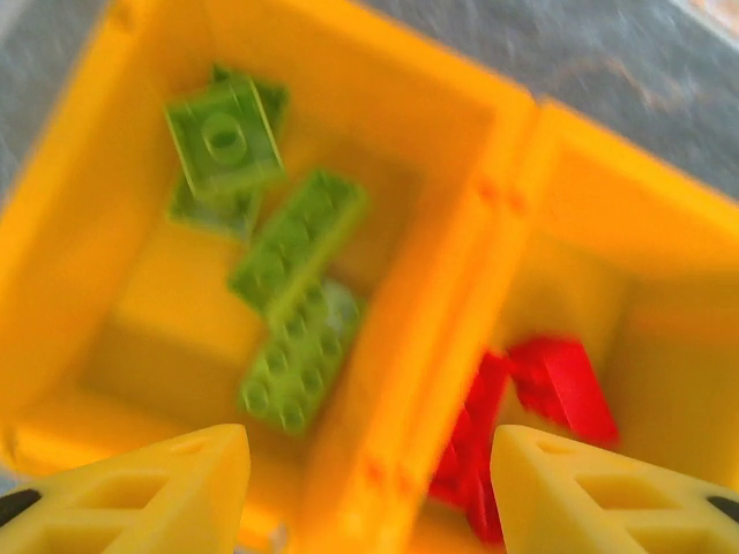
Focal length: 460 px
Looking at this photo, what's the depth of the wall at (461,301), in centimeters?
13 cm.

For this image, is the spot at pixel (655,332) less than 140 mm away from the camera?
No.

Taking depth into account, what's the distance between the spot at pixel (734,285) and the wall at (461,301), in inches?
5 in.

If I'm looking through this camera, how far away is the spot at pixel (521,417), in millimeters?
204 mm.

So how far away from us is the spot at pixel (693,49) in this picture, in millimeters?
243 mm.

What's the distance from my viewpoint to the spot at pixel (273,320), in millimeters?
180 mm.

